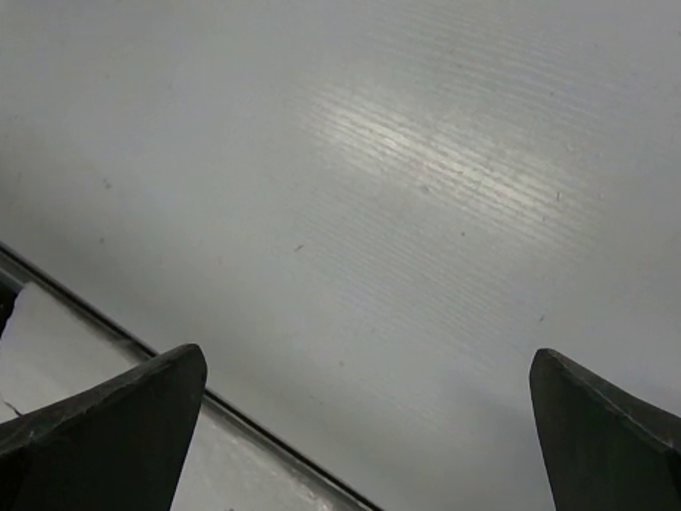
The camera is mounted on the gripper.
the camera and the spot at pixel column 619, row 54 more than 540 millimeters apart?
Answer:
No.
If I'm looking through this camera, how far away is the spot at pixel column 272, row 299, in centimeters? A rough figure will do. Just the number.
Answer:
35
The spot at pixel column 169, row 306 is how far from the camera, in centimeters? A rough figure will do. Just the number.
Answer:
39
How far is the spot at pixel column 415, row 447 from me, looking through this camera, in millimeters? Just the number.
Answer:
305
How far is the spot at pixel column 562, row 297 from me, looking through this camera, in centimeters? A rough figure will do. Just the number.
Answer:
27
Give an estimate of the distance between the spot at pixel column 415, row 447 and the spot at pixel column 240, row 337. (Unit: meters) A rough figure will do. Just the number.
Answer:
0.13
